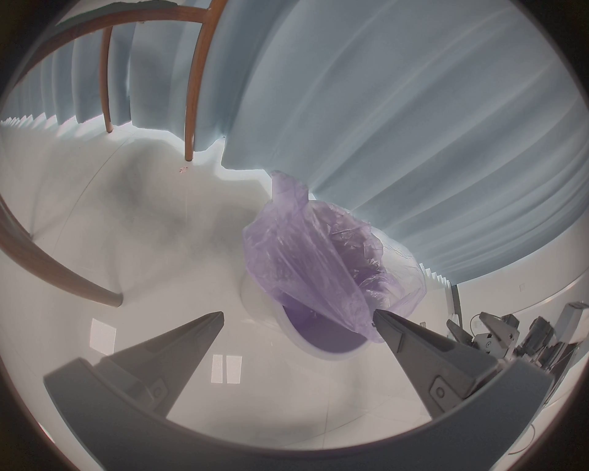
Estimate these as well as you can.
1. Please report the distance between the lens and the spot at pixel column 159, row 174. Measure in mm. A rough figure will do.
~343 mm
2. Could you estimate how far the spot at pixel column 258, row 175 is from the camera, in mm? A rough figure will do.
~527 mm
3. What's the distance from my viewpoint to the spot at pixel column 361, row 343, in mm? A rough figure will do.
~182 mm
